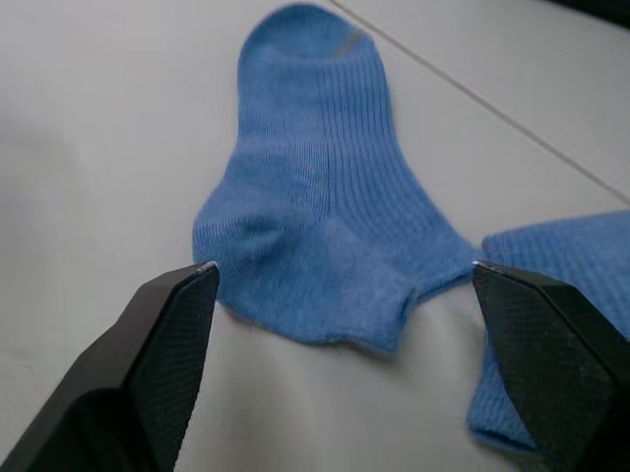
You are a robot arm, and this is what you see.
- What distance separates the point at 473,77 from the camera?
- It's roughly 204 mm from the lens.
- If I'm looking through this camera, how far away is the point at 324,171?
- The point at 324,171 sits about 153 mm away.
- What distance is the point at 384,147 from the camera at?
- Roughly 164 mm.
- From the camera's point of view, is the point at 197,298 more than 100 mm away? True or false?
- False.
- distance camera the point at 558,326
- Maybe 67 mm.
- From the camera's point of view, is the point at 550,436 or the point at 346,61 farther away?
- The point at 346,61, I'd say.
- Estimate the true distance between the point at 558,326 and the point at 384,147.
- Looks like 112 mm.
